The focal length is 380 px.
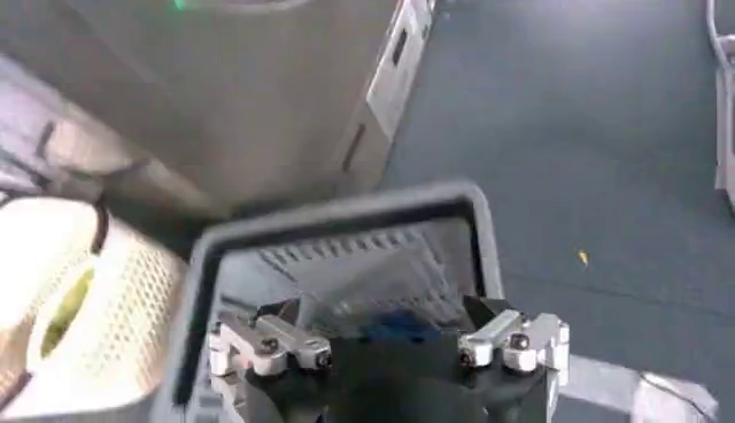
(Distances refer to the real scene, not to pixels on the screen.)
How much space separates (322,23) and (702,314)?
482 mm

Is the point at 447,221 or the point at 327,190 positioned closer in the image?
the point at 447,221

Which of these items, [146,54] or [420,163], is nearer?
[146,54]

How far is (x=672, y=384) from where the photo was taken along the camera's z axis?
0.350 meters

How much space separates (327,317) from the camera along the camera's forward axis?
1.587 feet

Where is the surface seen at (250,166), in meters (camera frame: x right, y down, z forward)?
(-0.115, -0.049, 0.371)

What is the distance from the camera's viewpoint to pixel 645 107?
0.482 metres

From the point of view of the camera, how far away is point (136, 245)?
0.498 m

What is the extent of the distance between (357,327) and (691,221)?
39.4cm

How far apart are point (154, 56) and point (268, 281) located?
23.4cm

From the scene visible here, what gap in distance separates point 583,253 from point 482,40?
1.318 ft

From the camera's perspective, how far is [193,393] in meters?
0.323

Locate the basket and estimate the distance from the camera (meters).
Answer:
(346, 264), 0.378 meters

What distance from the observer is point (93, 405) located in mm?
479

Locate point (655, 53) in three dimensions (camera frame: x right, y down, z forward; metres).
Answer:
(0.391, -0.222, 0.513)

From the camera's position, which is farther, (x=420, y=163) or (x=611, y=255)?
(x=420, y=163)

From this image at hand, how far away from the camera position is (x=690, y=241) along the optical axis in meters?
0.395

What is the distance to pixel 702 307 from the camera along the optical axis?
1.204 ft
